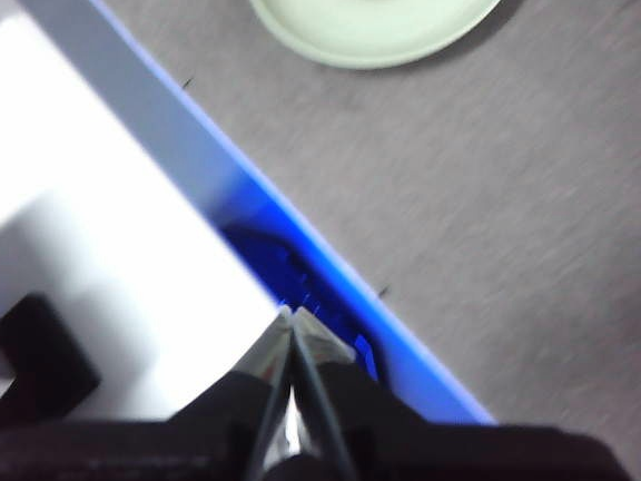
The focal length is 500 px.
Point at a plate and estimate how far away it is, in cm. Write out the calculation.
Location: (343, 23)
Opposite edges: (258, 15), (484, 15)
Apparent size = 484 - 258 = 226 px
Physical size ≈ 15.9 cm
Distance from the camera = focal length * physical size / apparent size = 500 * 15.9 / 226 = 35.2 cm
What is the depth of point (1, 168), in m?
0.405
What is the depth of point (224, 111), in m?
0.378
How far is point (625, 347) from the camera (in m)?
0.296
